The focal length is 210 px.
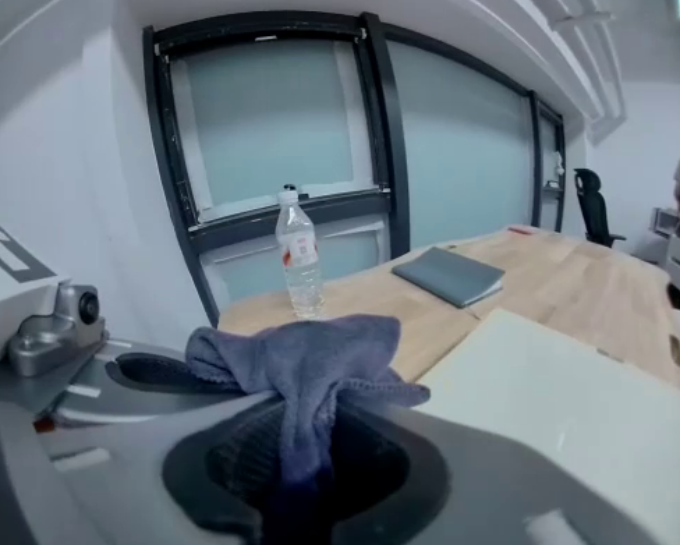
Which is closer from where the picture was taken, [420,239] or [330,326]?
[330,326]

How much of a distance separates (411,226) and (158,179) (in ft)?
3.71

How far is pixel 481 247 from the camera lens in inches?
26.60

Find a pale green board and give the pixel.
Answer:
[573, 393]

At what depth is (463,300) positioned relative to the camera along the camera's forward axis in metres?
0.37

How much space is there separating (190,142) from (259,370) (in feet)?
3.08

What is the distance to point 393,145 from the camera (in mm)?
849

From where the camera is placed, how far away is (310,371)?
9.5 centimetres

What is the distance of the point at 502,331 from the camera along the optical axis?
0.730ft

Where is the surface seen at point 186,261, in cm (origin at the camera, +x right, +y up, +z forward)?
(-57.0, 5.1, 66.3)

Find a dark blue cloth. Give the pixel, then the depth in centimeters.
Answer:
(301, 350), 10.2 centimeters

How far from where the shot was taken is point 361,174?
947 mm

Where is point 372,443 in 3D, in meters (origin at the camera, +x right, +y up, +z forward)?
(0.015, -0.065, 0.067)

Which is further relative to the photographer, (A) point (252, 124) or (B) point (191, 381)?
(A) point (252, 124)

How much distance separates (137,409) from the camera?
0.169 feet

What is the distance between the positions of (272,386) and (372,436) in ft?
0.18

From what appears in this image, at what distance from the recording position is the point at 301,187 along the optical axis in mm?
863

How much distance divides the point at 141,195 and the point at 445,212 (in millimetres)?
1388

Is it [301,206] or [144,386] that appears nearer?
[144,386]

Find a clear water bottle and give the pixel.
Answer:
(298, 252)
